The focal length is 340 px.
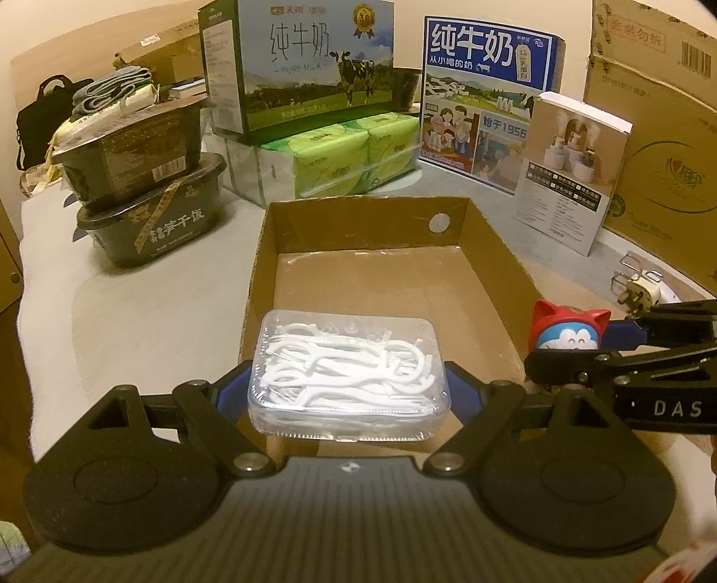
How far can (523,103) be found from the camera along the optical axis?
395 millimetres

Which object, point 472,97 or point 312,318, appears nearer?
point 312,318

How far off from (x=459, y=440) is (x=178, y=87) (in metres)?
1.19

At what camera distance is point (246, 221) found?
42.1cm

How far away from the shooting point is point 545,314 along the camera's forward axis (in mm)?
161

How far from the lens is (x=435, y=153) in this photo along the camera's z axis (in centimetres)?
55.6

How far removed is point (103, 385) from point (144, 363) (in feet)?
0.16

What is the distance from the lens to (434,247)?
36.8 cm

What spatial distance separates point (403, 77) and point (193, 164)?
40.1 cm

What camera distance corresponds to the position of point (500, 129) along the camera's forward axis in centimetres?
44.7

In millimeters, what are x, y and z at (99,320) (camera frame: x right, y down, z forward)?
(-267, 39, 284)

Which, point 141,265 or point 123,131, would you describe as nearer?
point 123,131

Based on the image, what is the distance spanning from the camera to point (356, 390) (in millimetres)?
124

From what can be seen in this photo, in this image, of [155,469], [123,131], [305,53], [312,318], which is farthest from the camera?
[305,53]

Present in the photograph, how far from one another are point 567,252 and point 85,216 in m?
0.61

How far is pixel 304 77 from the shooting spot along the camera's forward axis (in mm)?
369

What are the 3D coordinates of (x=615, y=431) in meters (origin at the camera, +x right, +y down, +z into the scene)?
(0.063, 0.035, 0.055)

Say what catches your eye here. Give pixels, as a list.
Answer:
- laptop bag (43, 112)
